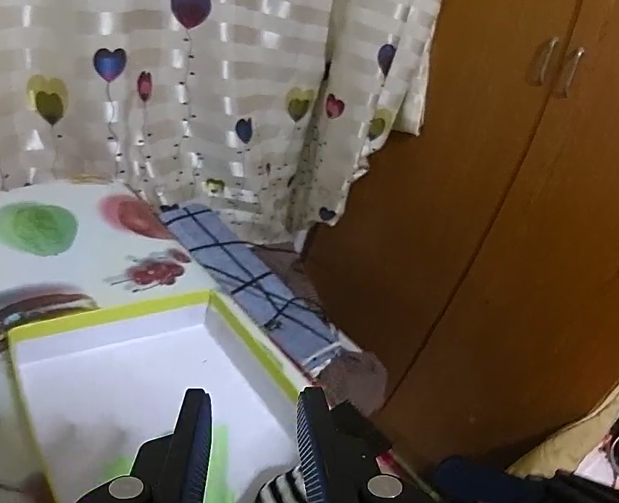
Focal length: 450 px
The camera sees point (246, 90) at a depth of 74 cm.
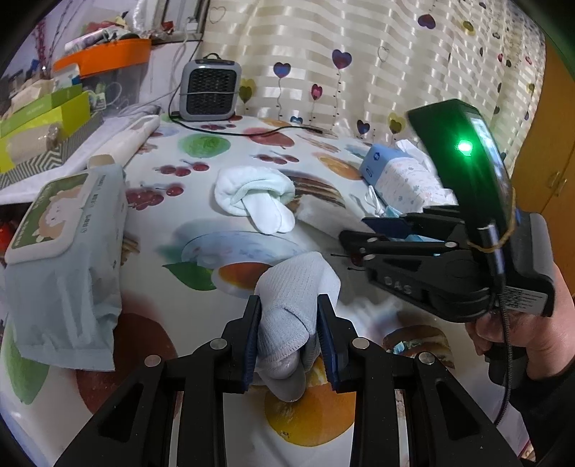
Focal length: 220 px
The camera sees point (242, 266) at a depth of 17 cm.
